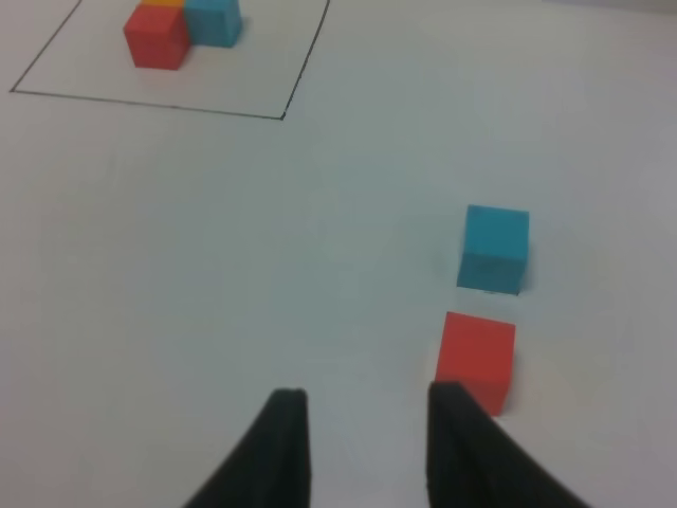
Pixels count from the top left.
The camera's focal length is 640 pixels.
For this image, is the surface at x=413, y=182 less than 0.67 metres away from the camera?
A: Yes B: No

A

What's the camera depth reading for the surface at x=290, y=305?
A: 0.300 metres B: 0.422 metres

B

Estimate the real-world distance between the surface at x=413, y=182 and the surface at x=363, y=300.
A: 0.208 metres B: 0.374 metres C: 0.672 metres D: 0.116 metres

D

What's the z-distance of the surface at x=30, y=187 from the camera?
A: 0.248 metres B: 0.497 metres

B

Length of the straight line joining the surface at x=290, y=305 and the surface at x=324, y=309?

0.023 metres

Quick one: depth of the surface at x=363, y=300?
A: 0.424 metres B: 1.686 metres C: 0.845 metres

A

What's the range from the camera to the surface at x=324, y=309?
A: 1.040 metres B: 1.639 metres C: 0.419 metres D: 0.661 metres

C

